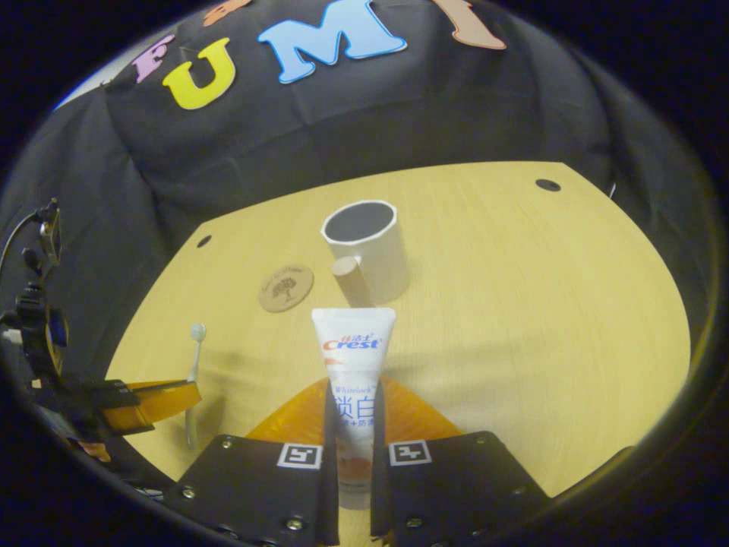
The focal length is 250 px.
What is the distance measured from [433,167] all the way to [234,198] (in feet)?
2.057

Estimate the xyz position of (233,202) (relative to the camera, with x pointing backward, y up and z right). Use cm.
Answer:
(-70.8, 27.8, -44.0)

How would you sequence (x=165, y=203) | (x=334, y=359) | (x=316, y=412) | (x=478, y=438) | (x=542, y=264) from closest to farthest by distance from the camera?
(x=478, y=438)
(x=316, y=412)
(x=334, y=359)
(x=542, y=264)
(x=165, y=203)

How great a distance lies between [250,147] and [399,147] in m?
0.419

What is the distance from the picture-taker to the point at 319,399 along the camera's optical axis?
0.112 metres

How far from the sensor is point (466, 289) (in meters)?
0.242

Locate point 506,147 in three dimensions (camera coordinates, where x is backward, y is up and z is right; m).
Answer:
(-0.454, 0.360, 0.358)

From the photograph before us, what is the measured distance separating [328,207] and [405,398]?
422mm

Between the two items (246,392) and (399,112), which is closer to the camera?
(246,392)

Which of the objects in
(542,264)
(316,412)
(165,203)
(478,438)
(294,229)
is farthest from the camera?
(165,203)

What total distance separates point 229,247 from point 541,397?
22.61 inches

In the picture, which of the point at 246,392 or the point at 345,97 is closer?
the point at 246,392

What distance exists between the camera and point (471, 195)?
0.367 metres

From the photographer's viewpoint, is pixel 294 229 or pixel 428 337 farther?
pixel 294 229

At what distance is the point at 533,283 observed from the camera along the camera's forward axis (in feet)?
0.715

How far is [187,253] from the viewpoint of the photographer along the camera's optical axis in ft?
1.735

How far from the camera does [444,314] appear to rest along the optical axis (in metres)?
0.228

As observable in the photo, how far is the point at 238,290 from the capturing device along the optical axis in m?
0.345

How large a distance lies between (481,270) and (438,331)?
0.098m

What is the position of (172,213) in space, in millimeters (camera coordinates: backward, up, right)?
(-707, 275, -745)

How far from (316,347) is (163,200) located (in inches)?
37.98

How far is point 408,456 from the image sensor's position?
60mm

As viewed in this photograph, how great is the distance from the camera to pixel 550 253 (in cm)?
23.7
